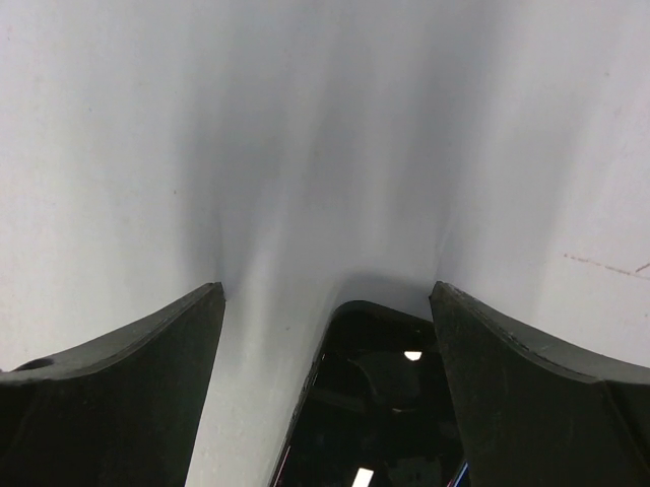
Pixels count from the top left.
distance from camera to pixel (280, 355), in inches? 6.2 inches
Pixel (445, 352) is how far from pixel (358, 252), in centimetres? 4.6 centimetres
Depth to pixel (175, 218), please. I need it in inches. 5.7 inches
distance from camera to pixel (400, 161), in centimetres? 13.8 centimetres
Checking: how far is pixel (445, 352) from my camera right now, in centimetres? 13.5 centimetres
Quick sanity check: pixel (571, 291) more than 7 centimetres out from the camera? yes
